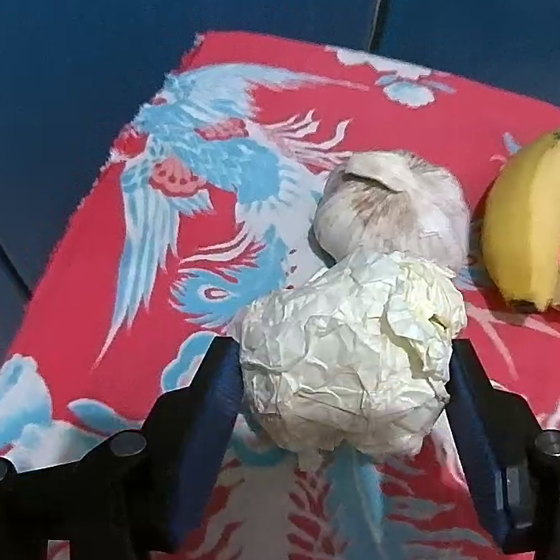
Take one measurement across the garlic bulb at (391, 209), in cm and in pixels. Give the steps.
True size ≈ 5.2 cm
Edges: (318, 204), (469, 215)
Size in pixels = √((469 - 318)² + (215 - 204)²) = 151 px
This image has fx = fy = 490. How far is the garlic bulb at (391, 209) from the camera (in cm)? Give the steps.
Distance from the camera = focal length × true size / size in pixels = 490 × 5.2 / 151 = 16.9 cm
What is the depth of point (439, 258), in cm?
15.5
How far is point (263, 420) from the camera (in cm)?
11.2
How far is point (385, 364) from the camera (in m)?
0.10
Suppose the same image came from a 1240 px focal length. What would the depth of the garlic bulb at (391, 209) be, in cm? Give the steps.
Distance from the camera = focal length × true size / size in pixels = 1240 × 5.2 / 151 = 42.7 cm
